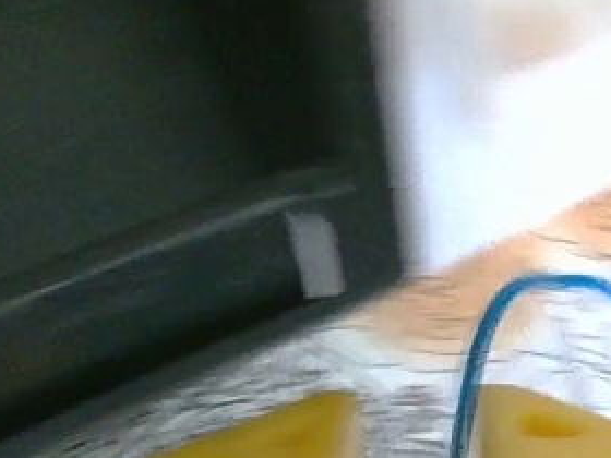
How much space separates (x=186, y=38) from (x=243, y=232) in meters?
0.07

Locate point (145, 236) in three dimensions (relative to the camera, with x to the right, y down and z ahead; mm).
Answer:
(-21, 1, 116)

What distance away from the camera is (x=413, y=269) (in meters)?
0.13

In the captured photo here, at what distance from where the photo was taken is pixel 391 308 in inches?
6.45

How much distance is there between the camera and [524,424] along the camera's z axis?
8.2 centimetres

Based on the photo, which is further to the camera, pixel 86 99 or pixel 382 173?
pixel 86 99

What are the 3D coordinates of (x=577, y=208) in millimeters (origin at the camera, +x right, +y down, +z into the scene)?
(57, -4, 174)

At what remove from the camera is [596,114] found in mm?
137

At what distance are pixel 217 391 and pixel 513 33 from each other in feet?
0.32

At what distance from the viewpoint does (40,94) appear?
0.17 m

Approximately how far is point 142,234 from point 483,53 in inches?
3.79

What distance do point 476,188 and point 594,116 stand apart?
0.03 meters

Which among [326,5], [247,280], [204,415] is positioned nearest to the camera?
[326,5]

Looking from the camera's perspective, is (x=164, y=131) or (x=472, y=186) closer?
(x=472, y=186)

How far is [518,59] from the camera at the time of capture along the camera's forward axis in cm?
18.2

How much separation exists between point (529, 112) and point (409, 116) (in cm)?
2.5

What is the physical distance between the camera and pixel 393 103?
0.11 metres

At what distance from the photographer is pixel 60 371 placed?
4.70 inches

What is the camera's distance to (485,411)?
8.5 centimetres

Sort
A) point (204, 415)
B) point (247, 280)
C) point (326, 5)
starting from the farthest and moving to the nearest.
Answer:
point (204, 415) → point (247, 280) → point (326, 5)

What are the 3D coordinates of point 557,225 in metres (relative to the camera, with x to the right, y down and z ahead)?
(0.052, -0.001, 0.173)

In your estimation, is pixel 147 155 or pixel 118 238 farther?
pixel 147 155
